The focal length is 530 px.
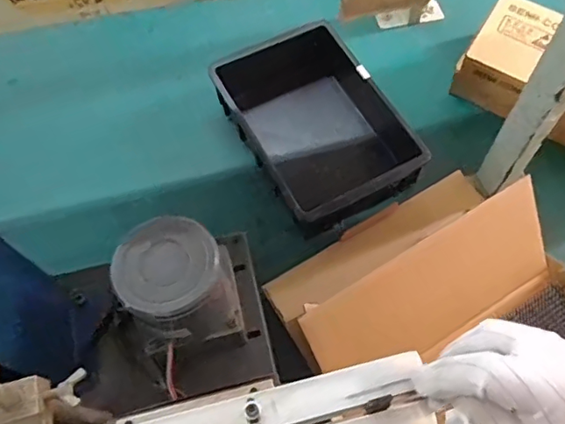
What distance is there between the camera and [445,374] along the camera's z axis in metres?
0.304

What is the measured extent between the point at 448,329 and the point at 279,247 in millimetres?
254

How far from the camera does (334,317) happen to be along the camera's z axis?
0.634 meters

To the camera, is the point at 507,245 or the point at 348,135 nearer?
the point at 507,245

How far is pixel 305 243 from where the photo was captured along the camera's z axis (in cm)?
75.6

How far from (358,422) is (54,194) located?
73.5cm

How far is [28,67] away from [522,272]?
0.841 meters

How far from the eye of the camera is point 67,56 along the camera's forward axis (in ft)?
3.093

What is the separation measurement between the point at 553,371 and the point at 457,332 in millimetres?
405

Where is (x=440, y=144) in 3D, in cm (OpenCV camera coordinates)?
(28.4, -12.2, 92.7)

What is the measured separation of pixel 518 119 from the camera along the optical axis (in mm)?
626

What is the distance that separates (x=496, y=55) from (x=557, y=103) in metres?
0.206

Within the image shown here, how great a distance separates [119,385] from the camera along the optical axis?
1.700 ft

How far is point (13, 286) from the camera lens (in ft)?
1.351

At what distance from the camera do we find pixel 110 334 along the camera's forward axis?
1.709 feet

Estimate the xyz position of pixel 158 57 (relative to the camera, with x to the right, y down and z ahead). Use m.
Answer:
(-0.218, -0.276, 0.969)

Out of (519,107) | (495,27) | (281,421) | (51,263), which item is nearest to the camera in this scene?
(281,421)

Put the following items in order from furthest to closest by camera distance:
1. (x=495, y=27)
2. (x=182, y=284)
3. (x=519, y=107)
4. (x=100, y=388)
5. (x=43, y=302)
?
(x=495, y=27), (x=519, y=107), (x=100, y=388), (x=43, y=302), (x=182, y=284)

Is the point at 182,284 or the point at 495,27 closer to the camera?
the point at 182,284

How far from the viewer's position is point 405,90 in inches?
36.56

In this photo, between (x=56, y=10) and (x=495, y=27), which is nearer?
(x=56, y=10)

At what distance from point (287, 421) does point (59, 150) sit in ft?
2.445

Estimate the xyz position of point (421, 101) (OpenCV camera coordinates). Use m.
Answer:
(0.251, -0.199, 0.929)
